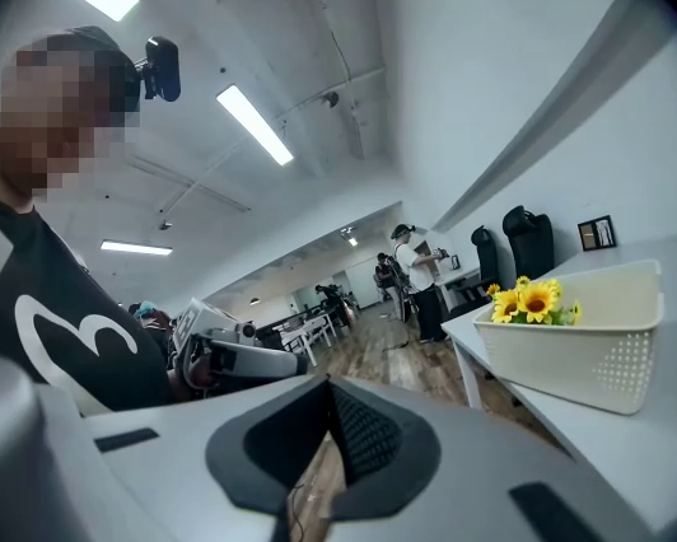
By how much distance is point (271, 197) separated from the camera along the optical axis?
11.681 feet

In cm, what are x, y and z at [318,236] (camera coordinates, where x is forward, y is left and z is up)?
(343.3, 35.4, 63.2)

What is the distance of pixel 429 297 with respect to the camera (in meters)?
2.239

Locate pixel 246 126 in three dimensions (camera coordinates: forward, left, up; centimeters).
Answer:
(148.8, 85.5, 137.0)

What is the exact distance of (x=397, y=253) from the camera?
2.357 metres

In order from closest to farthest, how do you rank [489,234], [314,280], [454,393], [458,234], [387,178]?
[454,393], [489,234], [458,234], [387,178], [314,280]

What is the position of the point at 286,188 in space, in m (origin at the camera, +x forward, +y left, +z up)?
(3.510, 0.982, 1.585)

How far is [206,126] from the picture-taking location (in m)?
1.741

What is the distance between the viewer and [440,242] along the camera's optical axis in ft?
9.443

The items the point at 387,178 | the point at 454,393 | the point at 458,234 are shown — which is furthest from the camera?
the point at 387,178

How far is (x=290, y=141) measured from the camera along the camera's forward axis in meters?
2.398

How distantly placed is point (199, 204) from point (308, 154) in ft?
6.850

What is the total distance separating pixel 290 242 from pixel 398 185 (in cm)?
220.5

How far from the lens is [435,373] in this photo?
5.390 feet

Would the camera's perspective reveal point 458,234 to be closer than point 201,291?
Yes

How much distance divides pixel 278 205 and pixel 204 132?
73.34 inches

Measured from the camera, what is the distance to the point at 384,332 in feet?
12.258

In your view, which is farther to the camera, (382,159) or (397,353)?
(382,159)

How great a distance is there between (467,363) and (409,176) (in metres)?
2.796

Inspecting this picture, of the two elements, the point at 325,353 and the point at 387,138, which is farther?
the point at 325,353

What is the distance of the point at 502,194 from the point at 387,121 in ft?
6.671

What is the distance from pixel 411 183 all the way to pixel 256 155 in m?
2.374

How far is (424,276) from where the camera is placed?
2.205 meters
